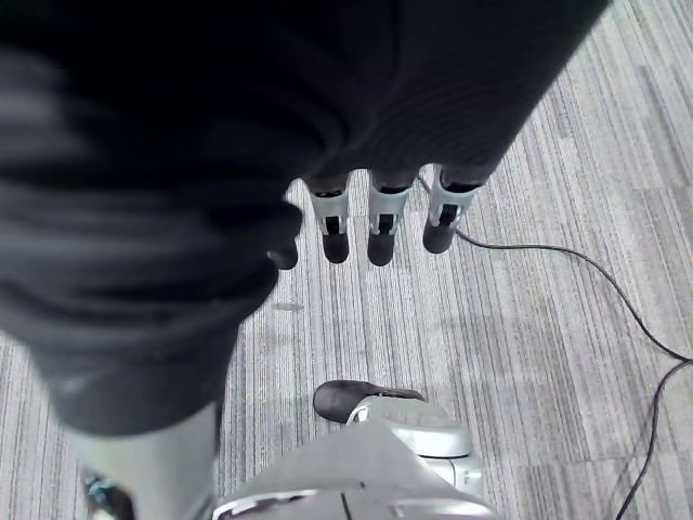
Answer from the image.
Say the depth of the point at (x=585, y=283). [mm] 635mm
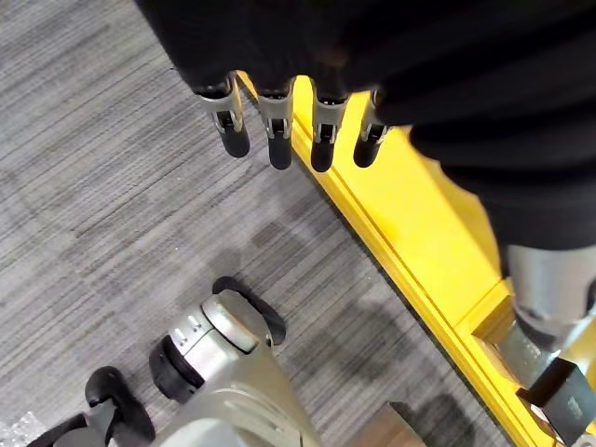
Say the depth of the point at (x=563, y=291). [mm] 98mm
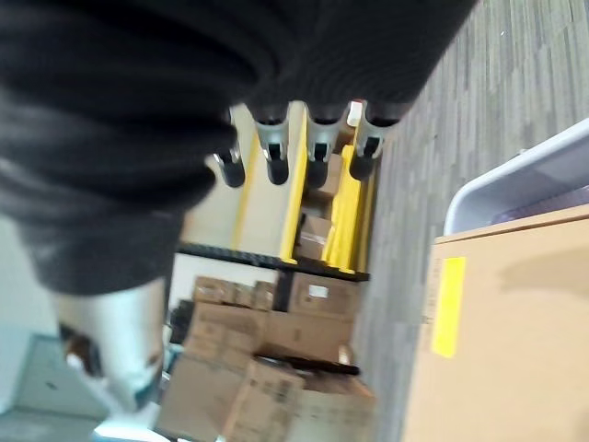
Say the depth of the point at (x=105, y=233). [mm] 78mm
